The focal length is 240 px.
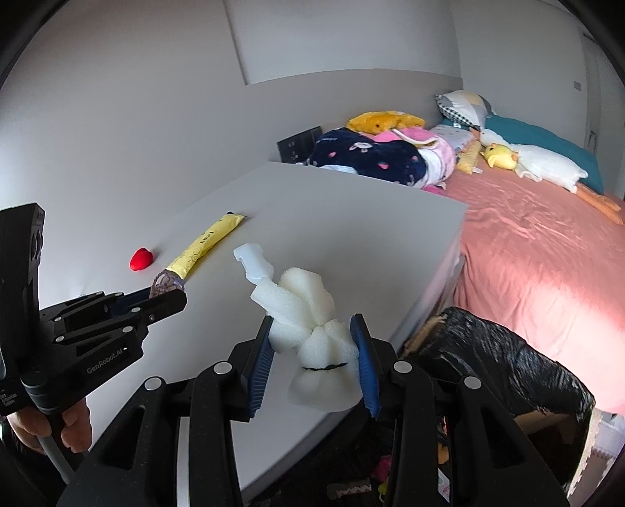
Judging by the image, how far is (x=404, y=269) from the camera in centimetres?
23.8

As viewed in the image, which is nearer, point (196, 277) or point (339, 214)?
point (196, 277)

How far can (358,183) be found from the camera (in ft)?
1.276

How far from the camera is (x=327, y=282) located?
0.244 meters

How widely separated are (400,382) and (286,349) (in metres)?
0.057

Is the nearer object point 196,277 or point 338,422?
point 338,422

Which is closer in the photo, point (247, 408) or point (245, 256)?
point (247, 408)

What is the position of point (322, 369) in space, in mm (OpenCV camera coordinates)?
(4, 50, 106)

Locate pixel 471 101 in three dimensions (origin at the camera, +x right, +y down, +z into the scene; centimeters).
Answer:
(113.0, -116.7, 113.5)

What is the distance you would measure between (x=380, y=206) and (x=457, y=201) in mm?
123

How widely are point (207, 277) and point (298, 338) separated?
0.731 ft

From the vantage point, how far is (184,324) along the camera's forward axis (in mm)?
235

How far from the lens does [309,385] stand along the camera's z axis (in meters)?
0.105

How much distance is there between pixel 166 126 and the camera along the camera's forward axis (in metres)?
0.363

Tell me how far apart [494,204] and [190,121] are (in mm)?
1017

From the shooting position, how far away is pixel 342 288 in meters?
0.236

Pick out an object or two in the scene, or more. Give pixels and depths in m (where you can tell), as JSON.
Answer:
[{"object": "pink bed", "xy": [547, 250]}, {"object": "black-lined trash bin", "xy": [508, 351], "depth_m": 0.223}]

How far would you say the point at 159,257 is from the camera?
351 mm
